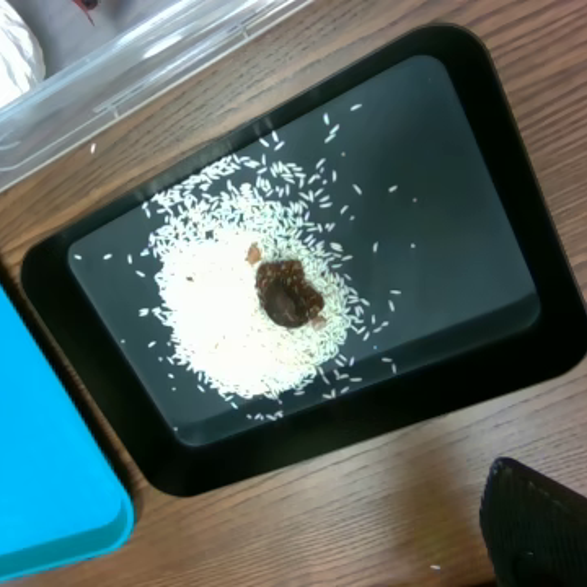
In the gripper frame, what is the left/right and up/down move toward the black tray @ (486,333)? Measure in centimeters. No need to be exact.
right 15cm; down 8cm
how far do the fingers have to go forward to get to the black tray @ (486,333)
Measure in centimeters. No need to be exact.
about 20cm
